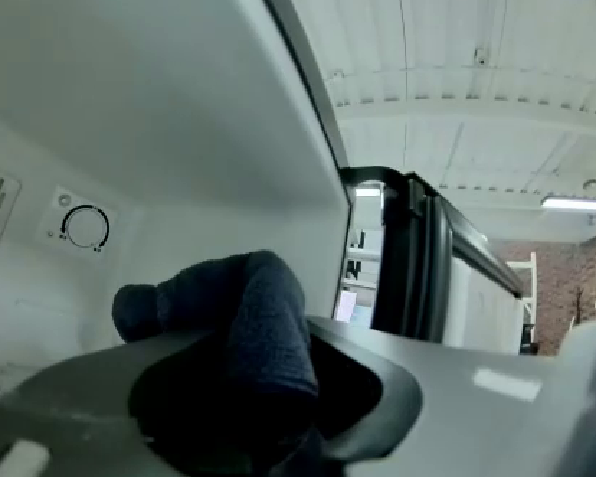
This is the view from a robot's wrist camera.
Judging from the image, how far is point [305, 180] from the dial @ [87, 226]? 0.20 m.
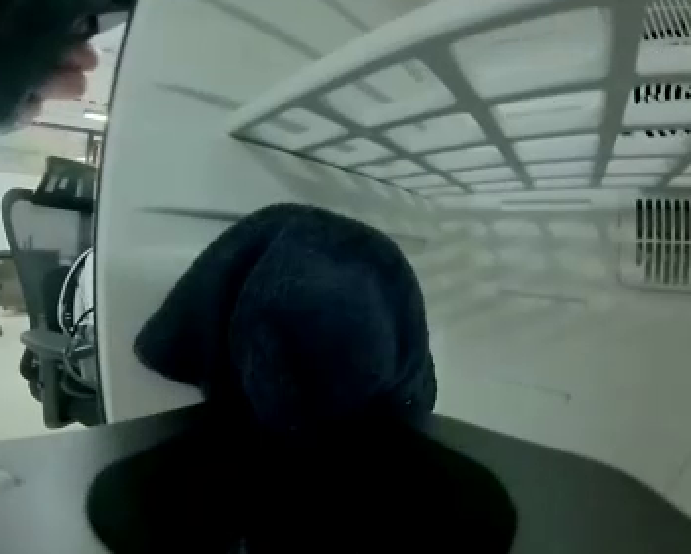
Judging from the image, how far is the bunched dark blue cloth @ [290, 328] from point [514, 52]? 0.24 m.
